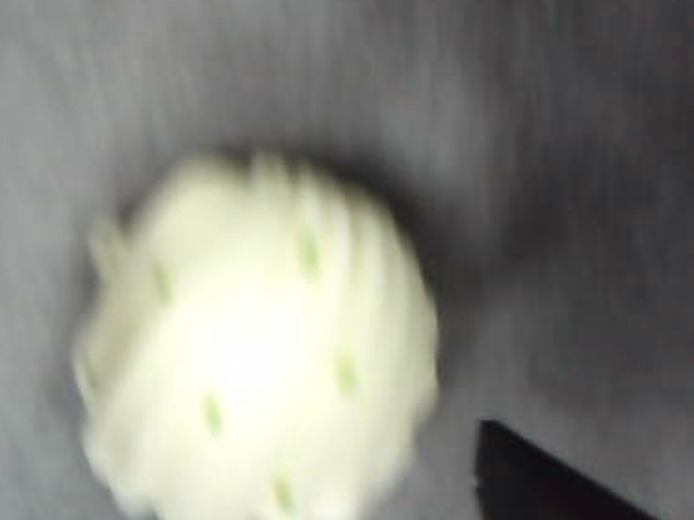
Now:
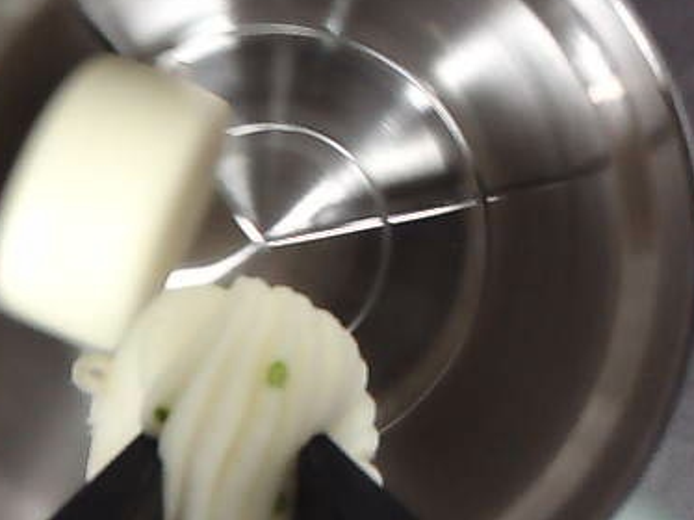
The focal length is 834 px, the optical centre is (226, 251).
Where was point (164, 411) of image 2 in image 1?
moved
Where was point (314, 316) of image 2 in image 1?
moved
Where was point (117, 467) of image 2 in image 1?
on the gripper
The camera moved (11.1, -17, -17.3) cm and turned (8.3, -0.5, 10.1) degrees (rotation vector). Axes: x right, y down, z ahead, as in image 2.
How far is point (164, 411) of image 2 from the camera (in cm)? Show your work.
Match in image 1: it moved, so can't triangulate
Estimated depth ≈ 11.5 cm
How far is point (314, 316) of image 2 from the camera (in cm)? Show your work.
Match in image 1: it moved, so can't triangulate
Estimated depth ≈ 12.5 cm
